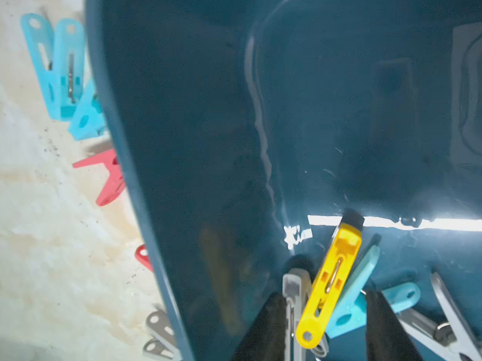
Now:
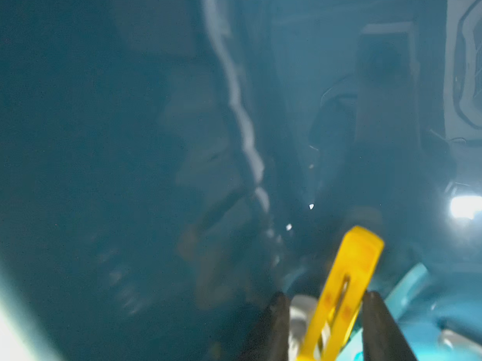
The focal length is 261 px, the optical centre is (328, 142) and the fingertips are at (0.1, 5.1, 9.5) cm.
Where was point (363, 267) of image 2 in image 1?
[351, 252]
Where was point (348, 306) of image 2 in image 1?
[340, 279]
